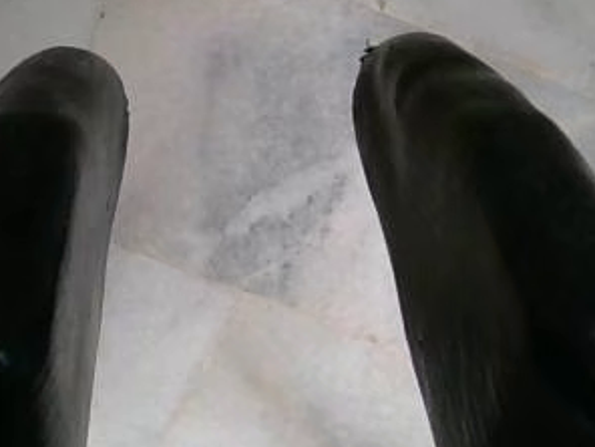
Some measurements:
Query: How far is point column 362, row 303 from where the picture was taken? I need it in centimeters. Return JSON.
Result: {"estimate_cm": 68.6}
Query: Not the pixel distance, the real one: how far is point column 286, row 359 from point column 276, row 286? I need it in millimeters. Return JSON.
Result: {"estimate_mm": 61}
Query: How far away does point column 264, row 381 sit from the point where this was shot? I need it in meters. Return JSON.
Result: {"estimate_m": 0.679}
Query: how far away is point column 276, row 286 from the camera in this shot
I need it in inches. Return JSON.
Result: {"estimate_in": 26.4}
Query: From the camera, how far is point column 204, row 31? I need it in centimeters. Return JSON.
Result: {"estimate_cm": 63.4}
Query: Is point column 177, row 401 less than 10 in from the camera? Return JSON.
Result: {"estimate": false}
